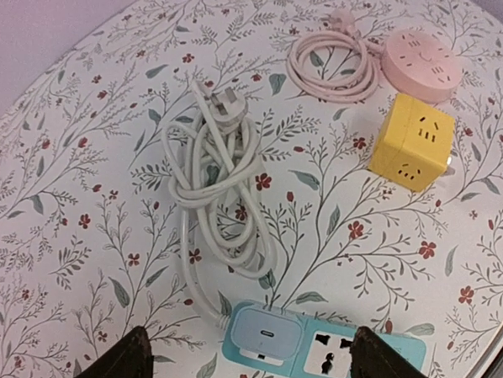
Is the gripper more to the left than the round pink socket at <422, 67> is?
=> Yes.
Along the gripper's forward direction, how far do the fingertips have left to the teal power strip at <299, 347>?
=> 2.5 in.
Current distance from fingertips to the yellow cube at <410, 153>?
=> 7.4 in.
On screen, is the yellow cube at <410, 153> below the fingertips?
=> No.
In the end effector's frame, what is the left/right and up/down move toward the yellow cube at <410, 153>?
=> Right by 4.9 in / up by 1.3 in.
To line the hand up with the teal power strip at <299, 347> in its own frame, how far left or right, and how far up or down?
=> Right by 1.4 in / down by 3.6 in.
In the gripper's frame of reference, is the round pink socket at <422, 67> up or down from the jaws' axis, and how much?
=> Up by 4.3 in.
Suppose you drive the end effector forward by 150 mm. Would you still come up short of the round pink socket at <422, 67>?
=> Yes.
